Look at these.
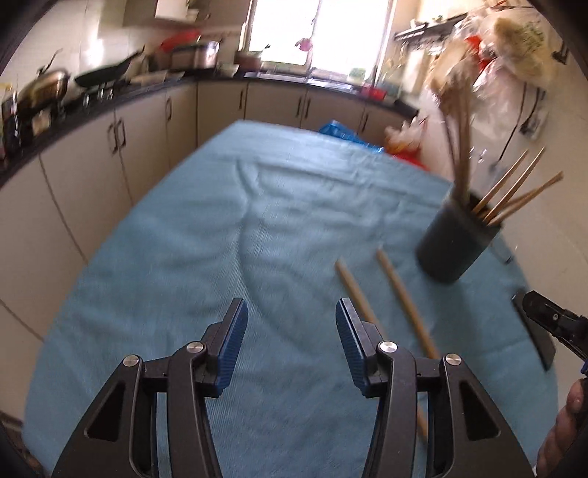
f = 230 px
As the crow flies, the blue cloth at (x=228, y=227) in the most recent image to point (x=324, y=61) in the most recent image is 1.916 m.
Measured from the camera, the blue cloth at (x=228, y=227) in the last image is 0.231 m away.
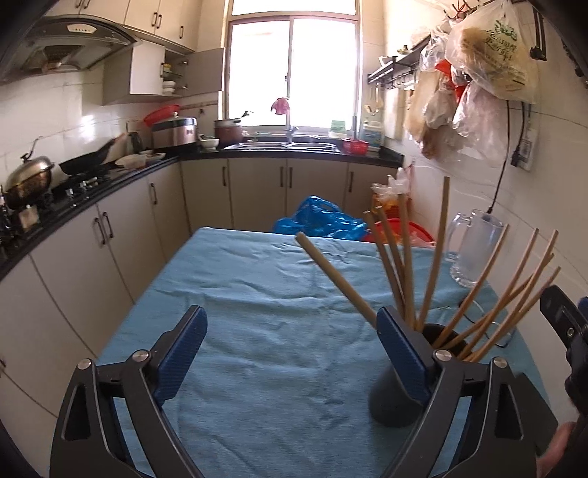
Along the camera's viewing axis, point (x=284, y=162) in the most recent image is 1.285 m out.
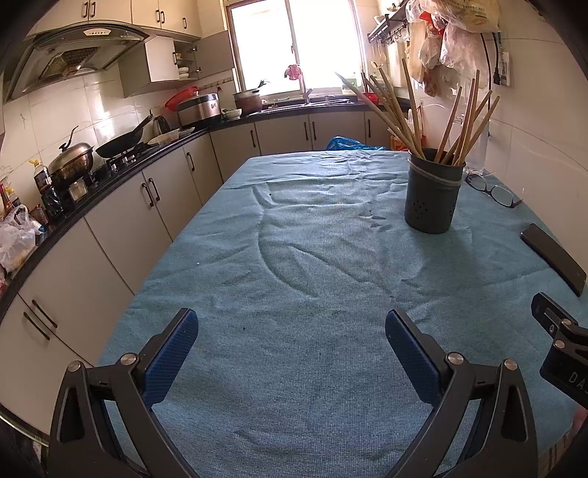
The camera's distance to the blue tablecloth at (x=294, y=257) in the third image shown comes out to 0.266 m.
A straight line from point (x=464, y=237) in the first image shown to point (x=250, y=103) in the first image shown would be 1.416 m long.
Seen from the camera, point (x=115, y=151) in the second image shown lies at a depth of 1.132 m.
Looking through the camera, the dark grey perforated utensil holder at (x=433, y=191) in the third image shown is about 0.232 m away.
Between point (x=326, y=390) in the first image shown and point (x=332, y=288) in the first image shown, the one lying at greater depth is point (x=332, y=288) in the first image shown.
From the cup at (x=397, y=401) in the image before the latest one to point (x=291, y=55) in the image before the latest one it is 2.115 m.
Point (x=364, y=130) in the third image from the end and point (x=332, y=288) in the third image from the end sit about 1.357 m from each other.
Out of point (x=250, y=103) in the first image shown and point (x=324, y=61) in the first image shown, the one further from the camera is point (x=324, y=61) in the first image shown.
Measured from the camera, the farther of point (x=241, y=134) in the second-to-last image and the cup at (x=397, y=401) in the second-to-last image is point (x=241, y=134) in the second-to-last image.
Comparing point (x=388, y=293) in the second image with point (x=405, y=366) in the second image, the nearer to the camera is point (x=405, y=366) in the second image.
